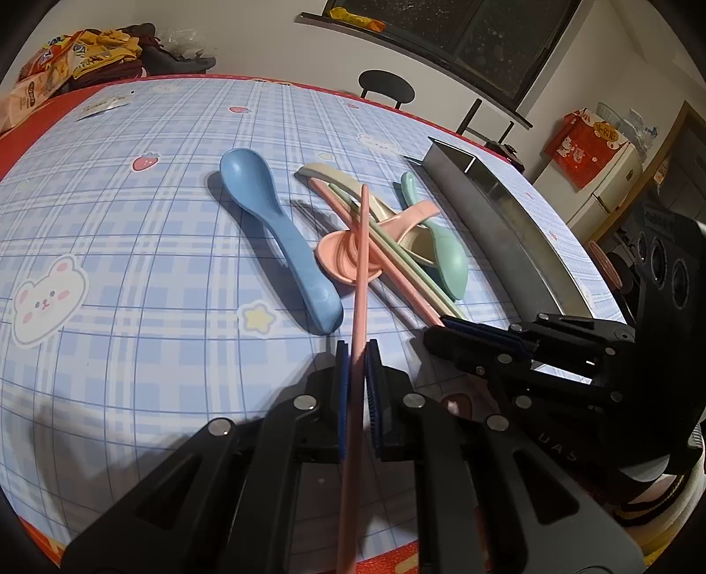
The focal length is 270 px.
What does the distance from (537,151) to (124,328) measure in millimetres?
2335

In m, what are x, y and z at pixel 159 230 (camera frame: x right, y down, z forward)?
(-0.118, -0.032, 0.132)

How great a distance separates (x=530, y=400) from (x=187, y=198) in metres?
0.223

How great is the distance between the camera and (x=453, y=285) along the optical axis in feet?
0.556

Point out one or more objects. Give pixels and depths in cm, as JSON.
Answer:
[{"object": "blue spoon", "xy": [283, 239], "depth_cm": 13.9}, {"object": "blue plaid cloth", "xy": [133, 221], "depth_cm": 12.8}, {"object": "green spoon", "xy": [450, 261], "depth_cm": 17.1}, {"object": "pink spoon", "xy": [349, 261], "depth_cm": 15.1}, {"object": "metal tray", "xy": [499, 221], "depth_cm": 22.3}, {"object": "black chair", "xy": [386, 88], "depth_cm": 91.9}]

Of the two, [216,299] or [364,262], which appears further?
[364,262]

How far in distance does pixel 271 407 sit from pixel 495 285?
0.207 meters

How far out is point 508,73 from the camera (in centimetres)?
114.0

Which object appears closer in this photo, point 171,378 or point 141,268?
point 171,378

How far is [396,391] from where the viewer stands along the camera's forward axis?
84 millimetres

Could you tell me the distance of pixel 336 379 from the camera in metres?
0.091

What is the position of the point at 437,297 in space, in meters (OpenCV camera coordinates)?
(0.051, 0.008, 0.157)

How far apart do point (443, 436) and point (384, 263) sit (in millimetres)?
110

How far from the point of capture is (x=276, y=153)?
0.737ft

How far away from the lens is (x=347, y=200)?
17.6 centimetres

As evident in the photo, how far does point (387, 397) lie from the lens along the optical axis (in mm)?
80

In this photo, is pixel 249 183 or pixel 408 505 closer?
pixel 408 505

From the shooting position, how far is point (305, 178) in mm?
214
